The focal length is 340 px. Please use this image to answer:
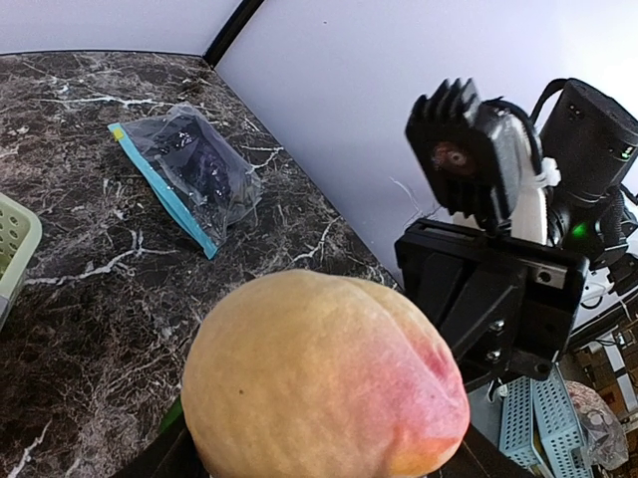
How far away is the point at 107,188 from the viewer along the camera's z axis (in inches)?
12.98

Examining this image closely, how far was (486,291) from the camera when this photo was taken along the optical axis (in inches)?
5.05

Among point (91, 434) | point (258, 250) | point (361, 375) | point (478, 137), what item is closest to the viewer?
point (361, 375)

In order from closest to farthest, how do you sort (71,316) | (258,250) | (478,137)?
(478,137)
(71,316)
(258,250)

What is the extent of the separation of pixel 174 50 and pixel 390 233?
23.93 inches

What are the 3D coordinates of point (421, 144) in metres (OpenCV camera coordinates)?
(0.041, -0.035, 0.118)

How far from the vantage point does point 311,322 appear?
0.223 feet

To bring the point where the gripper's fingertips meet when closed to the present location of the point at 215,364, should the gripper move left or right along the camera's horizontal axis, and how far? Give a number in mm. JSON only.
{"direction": "left", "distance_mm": 23}

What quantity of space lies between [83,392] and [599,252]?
1.324ft

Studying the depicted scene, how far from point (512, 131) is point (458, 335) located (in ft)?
0.263

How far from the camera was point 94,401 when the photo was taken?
21.1 cm

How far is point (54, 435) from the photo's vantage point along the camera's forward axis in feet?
0.568

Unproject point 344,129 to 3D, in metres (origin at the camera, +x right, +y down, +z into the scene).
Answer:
(0.068, -0.222, 0.661)

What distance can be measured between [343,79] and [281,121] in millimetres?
167

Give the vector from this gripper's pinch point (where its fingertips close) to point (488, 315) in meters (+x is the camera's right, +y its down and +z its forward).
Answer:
(0.069, -0.024, 0.030)

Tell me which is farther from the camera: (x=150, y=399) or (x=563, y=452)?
(x=563, y=452)

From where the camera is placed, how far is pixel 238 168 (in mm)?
408

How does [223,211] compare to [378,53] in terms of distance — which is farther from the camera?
[378,53]

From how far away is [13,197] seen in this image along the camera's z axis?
243 millimetres

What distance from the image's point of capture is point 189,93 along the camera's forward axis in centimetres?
54.7

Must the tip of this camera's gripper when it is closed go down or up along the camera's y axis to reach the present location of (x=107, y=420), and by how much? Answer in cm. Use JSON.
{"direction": "down", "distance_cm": 8.7}

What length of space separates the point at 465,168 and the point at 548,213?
0.105 m

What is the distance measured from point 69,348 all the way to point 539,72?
75.1 cm

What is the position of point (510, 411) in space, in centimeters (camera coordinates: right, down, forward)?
(44.5, 38.1, 60.4)

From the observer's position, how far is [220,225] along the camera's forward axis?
1.283 ft

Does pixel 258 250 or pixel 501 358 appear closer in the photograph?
pixel 501 358

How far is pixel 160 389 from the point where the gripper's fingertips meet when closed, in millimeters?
224
